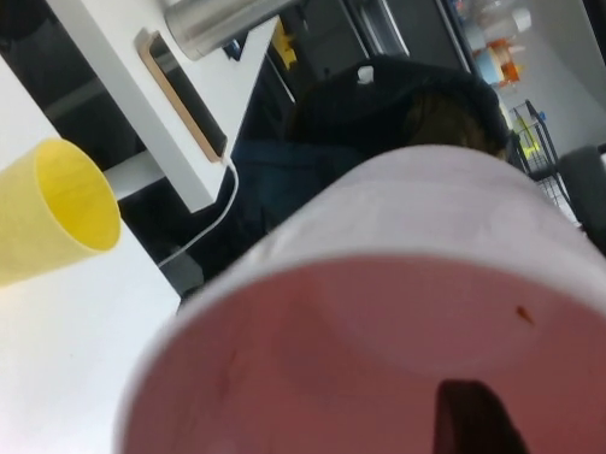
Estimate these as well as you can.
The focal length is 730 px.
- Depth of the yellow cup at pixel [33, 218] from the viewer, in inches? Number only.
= 16.3
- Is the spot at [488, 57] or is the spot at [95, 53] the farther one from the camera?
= spot at [488, 57]
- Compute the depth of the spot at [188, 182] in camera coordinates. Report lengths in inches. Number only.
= 28.1
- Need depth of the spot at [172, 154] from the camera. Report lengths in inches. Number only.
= 27.7
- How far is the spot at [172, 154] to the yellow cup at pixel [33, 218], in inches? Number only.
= 11.8
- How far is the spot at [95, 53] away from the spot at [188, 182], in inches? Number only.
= 5.7
